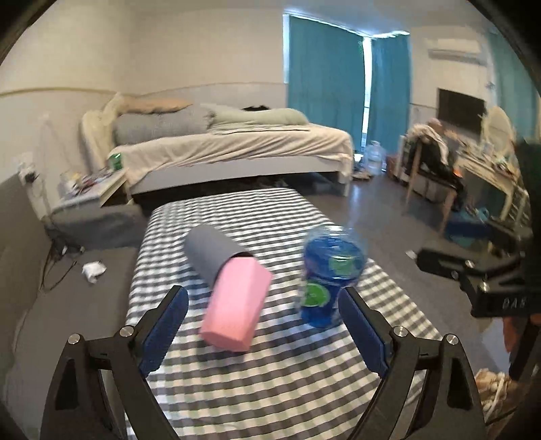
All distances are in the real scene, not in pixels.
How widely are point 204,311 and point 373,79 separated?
4.099m

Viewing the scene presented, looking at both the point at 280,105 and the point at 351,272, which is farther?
the point at 280,105

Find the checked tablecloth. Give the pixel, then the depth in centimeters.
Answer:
(271, 379), 17.4 centimeters

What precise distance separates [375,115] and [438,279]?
3184 mm

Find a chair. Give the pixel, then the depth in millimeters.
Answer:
[429,176], 1232 millimeters

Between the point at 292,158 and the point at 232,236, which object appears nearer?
the point at 232,236

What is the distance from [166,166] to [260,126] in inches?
36.27

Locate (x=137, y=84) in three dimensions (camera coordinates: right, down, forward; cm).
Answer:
(-168.8, -198.6, 189.8)

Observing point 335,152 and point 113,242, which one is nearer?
point 113,242

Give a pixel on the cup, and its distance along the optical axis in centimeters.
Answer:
[330,276], 18.1 centimeters

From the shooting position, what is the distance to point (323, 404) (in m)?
0.144

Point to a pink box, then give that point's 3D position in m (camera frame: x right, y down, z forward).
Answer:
[237, 301], at (-0.026, 0.070, 0.200)

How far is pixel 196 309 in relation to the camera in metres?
0.250

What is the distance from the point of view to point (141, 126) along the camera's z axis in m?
1.284

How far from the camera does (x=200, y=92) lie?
2.250m

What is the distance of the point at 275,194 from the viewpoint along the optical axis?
1.883 feet

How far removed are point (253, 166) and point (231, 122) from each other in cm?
65.9

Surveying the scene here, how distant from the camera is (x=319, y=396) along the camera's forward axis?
0.153 meters

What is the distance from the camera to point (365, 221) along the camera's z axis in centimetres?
145.2

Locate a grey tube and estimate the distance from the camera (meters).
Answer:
(211,252), 0.253 meters

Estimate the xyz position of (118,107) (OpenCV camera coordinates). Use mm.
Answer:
(-1342, -1163, 1328)

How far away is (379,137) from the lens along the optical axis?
115.94 inches
